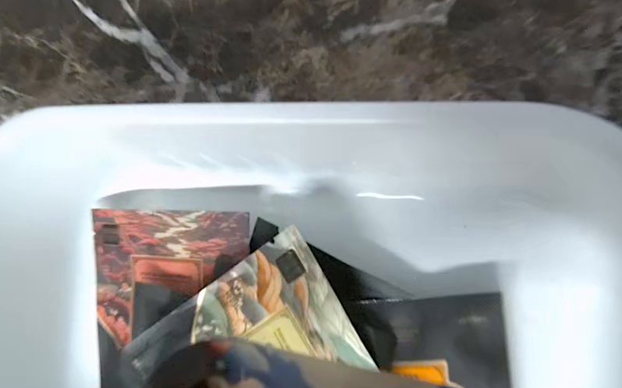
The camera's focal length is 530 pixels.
What distance separates the spot at (2,102) from the camera? Answer in a sentence.
I'd estimate 27.3 centimetres.
Between the spot at (162,323) and the spot at (121,320), what's the distance? Answer in a sentence.
My estimate is 3.1 centimetres.
Next, the distance between the spot at (96,78) and the spot at (2,102). Tell me briefly.
Around 5.8 centimetres, point to point.
Tell me how far into the scene the spot at (162,323) sits, measured from the camera. Tell me briefly.
Somewhere near 21.0 centimetres.
Depth reading at the spot at (338,69)? Tell me briefly.
About 21.9 centimetres.
How far away from the viewer does the spot at (292,331) sit? Tell me briefly.
Estimated at 18.4 centimetres.
What's the distance from my viewpoint to the spot at (602,245)? Tell me briefly.
Maybe 16.8 centimetres.
Estimate the distance between the camera and the spot at (121,320). Answer in a sentence.
The depth is 23.0 centimetres.
